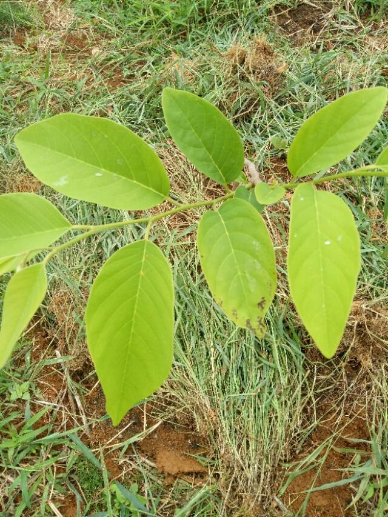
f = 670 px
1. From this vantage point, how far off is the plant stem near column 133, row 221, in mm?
492
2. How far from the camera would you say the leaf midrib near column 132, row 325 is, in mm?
444
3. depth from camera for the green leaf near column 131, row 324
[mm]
444
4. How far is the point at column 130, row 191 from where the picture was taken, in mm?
476
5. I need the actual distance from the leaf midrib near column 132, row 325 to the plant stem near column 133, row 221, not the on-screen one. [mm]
86
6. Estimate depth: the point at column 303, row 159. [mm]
474
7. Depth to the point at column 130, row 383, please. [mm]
439
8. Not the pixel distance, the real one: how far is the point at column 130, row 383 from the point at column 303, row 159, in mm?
197
